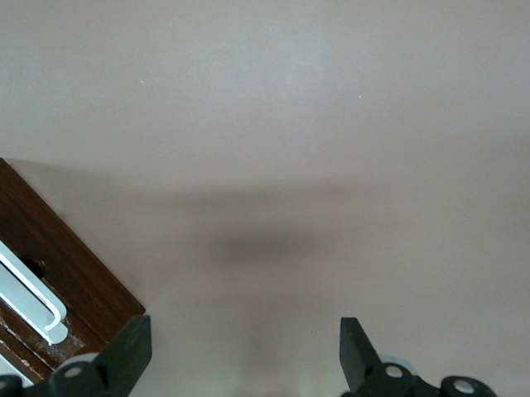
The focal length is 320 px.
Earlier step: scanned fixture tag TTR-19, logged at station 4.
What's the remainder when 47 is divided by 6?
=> The remainder is 5, since 6 times 7 is 42.
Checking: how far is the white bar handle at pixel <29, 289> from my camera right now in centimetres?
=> 40.7 centimeters
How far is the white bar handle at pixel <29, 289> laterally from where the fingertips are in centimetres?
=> 29.0 centimeters left
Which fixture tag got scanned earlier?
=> TTR-19
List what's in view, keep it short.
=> dark wood-look piece with pale metal or plastic part, plain grey surface, two black gripper fingers
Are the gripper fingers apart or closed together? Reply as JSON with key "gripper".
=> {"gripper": "apart"}
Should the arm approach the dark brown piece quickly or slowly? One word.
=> Slowly
